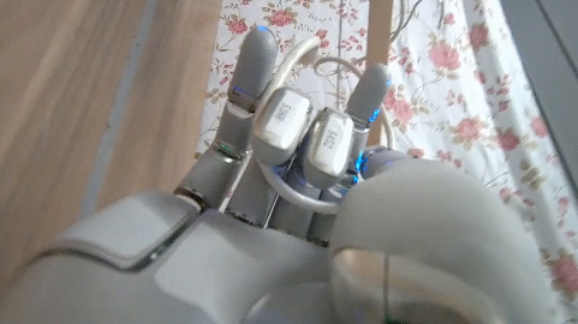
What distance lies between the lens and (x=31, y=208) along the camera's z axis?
18.5cm

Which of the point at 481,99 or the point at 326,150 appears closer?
the point at 326,150

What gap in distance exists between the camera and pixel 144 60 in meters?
0.35

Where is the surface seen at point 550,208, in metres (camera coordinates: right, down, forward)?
(0.577, 0.095, 0.570)

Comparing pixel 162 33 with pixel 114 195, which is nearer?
pixel 114 195

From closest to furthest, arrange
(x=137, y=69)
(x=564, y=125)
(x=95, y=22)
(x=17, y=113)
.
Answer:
(x=17, y=113)
(x=95, y=22)
(x=137, y=69)
(x=564, y=125)

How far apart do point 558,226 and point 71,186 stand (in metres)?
0.83

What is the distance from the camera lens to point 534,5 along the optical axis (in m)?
1.34

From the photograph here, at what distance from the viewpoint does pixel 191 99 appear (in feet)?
1.83

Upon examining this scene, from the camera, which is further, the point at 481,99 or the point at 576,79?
the point at 576,79

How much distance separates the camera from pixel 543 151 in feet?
2.05

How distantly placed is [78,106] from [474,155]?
708 millimetres

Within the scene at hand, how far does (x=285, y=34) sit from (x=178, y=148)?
41.7 centimetres

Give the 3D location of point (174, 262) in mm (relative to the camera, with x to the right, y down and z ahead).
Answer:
(-27, 22, 65)

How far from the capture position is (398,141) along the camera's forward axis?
617mm

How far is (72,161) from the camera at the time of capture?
22.4cm

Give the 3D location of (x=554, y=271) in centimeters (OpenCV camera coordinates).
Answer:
(54.1, 20.7, 52.4)

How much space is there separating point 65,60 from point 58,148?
65 millimetres

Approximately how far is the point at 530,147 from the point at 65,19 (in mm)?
852

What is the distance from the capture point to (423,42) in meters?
0.72

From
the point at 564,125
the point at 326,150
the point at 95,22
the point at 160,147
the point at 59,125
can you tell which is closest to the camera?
the point at 326,150

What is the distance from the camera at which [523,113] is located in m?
0.66

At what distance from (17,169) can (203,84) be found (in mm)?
501
